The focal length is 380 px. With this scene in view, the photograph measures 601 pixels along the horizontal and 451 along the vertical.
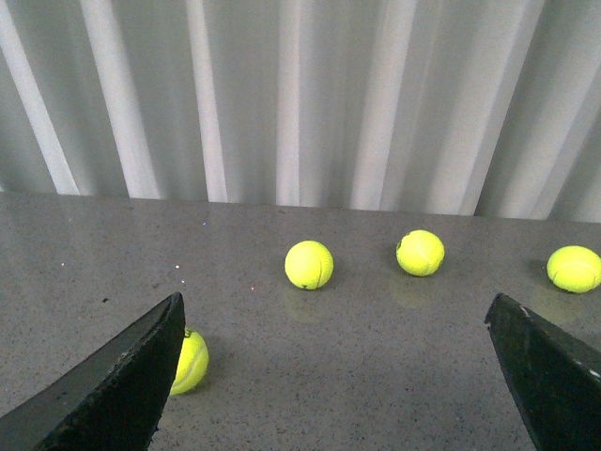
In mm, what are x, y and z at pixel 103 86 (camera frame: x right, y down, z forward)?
(-333, -244, 630)

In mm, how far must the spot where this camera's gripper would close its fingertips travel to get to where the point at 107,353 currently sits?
55

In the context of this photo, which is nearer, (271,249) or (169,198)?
(271,249)

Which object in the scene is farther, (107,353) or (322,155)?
(322,155)

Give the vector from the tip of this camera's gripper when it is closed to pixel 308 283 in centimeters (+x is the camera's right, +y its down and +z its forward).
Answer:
(0.3, 5.1, 41.9)

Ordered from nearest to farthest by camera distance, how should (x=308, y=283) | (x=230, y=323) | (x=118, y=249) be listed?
(x=230, y=323), (x=308, y=283), (x=118, y=249)

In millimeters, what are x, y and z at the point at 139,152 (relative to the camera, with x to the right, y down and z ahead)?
(-299, -146, 695)

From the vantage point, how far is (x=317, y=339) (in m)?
0.46

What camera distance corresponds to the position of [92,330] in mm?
451

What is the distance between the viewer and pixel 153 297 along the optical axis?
19.95 inches

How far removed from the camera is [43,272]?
0.54 m

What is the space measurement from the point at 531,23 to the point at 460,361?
507 mm

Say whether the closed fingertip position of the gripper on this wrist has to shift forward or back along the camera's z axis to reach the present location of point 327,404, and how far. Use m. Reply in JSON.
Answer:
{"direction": "forward", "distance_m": 0.282}

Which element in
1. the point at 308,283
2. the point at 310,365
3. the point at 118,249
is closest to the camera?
the point at 310,365

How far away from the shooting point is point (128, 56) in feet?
1.98

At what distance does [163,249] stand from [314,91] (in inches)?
14.20

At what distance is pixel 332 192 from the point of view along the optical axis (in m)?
0.76

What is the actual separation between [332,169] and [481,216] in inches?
12.78

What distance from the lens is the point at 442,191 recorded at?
73.6 centimetres

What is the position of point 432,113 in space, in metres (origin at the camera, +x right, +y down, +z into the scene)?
(0.236, -0.209, 0.664)

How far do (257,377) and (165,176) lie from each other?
48.2cm

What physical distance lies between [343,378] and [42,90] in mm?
663

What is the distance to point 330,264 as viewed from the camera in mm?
525

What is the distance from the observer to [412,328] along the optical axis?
481 mm

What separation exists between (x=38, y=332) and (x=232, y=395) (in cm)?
25.4

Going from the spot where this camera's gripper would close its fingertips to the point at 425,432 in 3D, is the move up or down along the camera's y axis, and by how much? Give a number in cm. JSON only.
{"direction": "down", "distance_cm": 17.5}

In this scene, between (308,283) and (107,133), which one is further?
(107,133)
